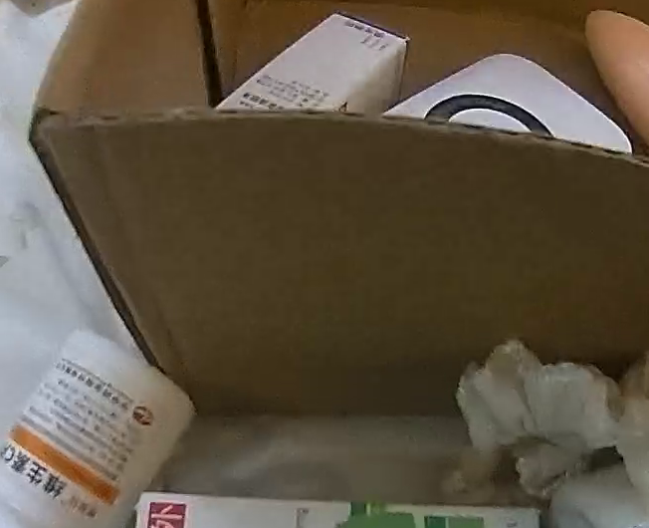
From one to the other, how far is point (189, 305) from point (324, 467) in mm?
58

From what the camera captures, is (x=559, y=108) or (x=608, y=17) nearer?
(x=559, y=108)

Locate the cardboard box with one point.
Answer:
[433,260]

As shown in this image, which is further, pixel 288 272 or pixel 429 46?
pixel 429 46

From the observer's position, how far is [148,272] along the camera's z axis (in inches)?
3.38

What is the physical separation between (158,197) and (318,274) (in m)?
0.026

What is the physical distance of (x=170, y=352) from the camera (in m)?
0.110

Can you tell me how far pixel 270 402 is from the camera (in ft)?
0.432

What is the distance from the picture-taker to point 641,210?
0.068 meters

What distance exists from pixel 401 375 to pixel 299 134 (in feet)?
0.217

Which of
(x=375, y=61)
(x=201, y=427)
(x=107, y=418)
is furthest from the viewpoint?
(x=375, y=61)

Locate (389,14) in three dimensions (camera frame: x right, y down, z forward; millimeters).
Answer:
(24, -102, 231)

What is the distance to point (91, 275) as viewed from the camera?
0.497ft

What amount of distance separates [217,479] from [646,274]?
0.320 ft

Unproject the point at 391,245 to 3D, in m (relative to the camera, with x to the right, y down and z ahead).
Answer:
(0.009, -0.003, 0.079)

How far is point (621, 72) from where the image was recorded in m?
0.203

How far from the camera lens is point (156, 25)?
101 mm

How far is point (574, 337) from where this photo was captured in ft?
0.322
